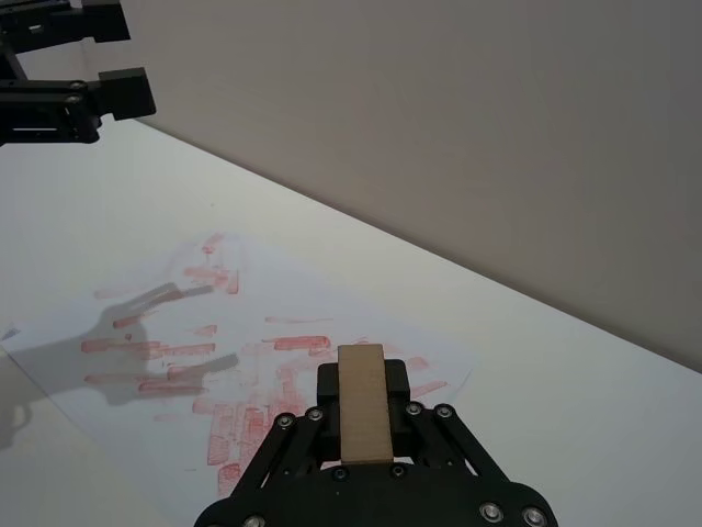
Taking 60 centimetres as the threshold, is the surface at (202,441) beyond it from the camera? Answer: No
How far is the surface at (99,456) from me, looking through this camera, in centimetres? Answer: From the viewpoint of this photo, the surface at (99,456) is 24.5 centimetres away.
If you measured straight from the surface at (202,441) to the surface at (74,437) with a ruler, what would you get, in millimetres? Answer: The surface at (202,441) and the surface at (74,437) are 76 millimetres apart.
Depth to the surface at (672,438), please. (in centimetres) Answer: From the viewpoint of this photo, the surface at (672,438) is 27.8 centimetres away.
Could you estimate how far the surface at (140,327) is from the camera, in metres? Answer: The surface at (140,327) sits 0.323 metres from the camera.
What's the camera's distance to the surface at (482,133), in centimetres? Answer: The camera sees the surface at (482,133) at a depth of 37.2 centimetres.
